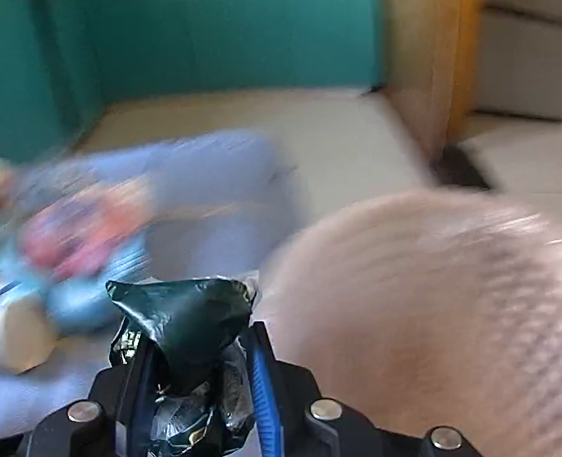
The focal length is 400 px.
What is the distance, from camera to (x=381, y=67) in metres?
1.622

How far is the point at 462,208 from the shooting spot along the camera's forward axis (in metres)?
0.289

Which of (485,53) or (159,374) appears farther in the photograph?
(485,53)

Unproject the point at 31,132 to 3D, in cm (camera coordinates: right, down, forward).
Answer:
(-80.5, -32.5, 110.4)

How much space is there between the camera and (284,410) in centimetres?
7.7

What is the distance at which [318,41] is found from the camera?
1.550 meters

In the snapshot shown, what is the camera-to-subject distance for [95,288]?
0.249 m

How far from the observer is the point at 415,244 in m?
0.301

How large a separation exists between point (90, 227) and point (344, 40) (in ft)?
5.112

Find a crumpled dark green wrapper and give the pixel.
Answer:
(187, 325)

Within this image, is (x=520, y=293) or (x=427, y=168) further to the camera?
(x=427, y=168)

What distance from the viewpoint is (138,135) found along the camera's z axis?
57.95 inches

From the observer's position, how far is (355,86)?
168.8cm

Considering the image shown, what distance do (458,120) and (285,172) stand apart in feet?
3.681

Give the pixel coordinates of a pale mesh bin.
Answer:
(473,351)

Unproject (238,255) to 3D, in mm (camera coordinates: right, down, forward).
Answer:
(-33, 21, 314)

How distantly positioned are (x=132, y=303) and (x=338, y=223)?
17.8 centimetres

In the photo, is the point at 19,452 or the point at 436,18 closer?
the point at 19,452

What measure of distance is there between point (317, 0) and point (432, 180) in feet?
2.815
